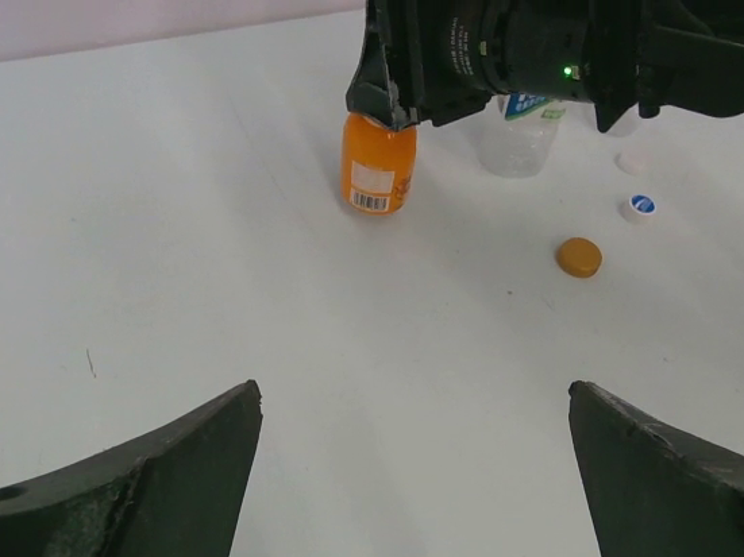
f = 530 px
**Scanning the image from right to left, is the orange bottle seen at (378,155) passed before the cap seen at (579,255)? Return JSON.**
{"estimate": "no"}

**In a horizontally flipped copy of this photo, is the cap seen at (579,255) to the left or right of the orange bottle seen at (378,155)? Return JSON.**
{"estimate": "left"}

